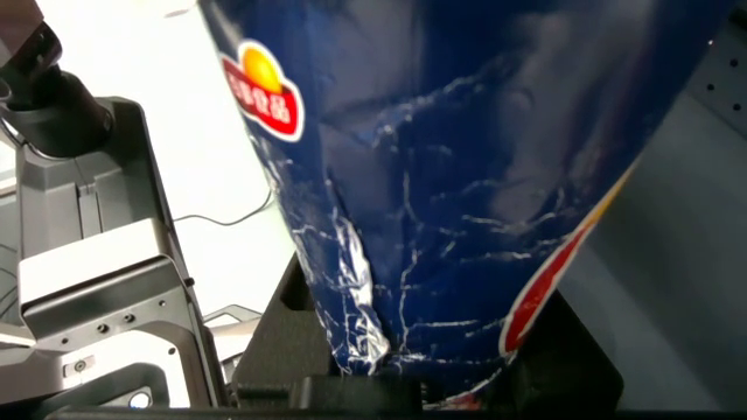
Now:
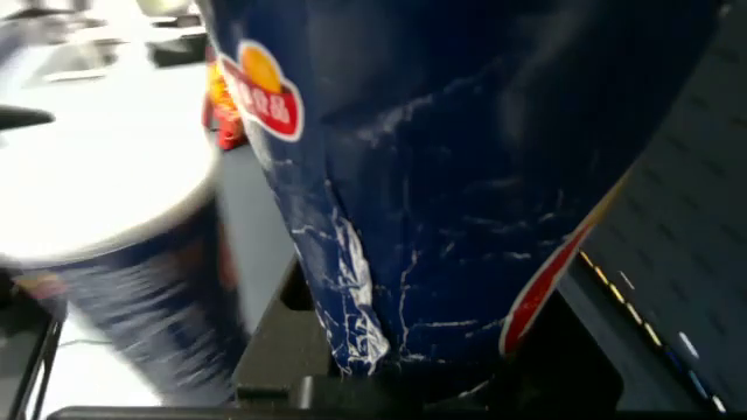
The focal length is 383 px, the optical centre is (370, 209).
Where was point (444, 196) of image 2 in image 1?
on the gripper
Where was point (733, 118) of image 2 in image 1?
out of view
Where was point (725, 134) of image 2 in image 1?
out of view
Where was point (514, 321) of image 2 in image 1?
on the gripper
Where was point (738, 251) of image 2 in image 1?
out of view
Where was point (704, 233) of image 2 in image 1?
out of view
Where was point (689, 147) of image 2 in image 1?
out of view
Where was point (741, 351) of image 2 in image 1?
out of view
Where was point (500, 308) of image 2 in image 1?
on the gripper
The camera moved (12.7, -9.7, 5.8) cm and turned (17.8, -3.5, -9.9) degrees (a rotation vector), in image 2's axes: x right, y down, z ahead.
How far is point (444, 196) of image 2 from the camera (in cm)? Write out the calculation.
Match in image 1: it moves with the camera, so can't triangulate
Depth ≈ 5.0 cm
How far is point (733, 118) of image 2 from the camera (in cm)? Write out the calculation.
Match in image 1: out of view, so can't triangulate
Depth ≈ 19.0 cm
